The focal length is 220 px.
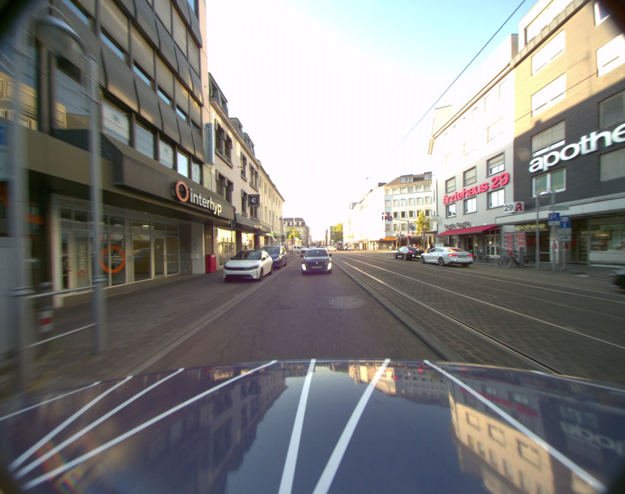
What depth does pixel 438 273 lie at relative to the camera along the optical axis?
449 inches

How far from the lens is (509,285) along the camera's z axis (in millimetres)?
8247

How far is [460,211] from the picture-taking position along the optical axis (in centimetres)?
2502

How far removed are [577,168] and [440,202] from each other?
15.2 meters

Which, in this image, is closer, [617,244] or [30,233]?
[30,233]

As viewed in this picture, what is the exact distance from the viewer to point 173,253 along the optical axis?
45.3ft

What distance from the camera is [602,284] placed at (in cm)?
895

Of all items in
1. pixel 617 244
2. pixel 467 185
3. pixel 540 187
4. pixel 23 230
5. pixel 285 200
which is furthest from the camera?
pixel 285 200

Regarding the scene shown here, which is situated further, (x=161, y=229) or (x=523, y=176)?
(x=523, y=176)

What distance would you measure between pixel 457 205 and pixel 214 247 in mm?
26090

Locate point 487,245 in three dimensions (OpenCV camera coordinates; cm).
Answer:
(1697, -36, 2139)

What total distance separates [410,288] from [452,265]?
8716 millimetres

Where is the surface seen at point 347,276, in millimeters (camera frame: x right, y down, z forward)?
(1743, 1382, 11365)

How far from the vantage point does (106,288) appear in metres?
9.41

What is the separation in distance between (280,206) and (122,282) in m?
34.2

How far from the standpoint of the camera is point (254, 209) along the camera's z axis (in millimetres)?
23715

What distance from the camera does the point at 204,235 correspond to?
525 inches

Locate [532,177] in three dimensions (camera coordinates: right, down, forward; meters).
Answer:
(16.50, -5.46, 16.58)

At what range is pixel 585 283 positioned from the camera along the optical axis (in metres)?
9.01

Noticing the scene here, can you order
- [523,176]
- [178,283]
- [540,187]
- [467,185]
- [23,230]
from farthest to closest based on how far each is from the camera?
[467,185] → [523,176] → [540,187] → [178,283] → [23,230]

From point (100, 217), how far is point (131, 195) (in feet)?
12.4

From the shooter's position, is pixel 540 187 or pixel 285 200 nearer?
pixel 540 187

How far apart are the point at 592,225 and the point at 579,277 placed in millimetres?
8791
